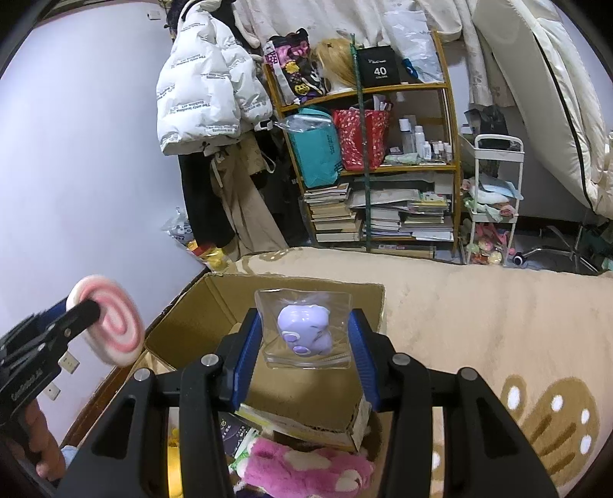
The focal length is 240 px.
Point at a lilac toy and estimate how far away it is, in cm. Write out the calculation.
Pixel: (303, 324)
Opposite edges: (280, 332), (327, 328)
Apparent size = √((327 - 280)² + (332 - 328)²) = 47 px
Actual size ≈ 2.5 cm
Depth = focal length · actual size / apparent size = 240 · 2.5 / 47 = 12.8 cm
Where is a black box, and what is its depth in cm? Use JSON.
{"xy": [377, 66], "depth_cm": 62.0}
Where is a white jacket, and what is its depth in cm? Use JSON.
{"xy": [211, 97], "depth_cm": 59.1}
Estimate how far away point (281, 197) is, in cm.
112.4
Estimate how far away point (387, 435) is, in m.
0.180
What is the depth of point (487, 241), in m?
0.784
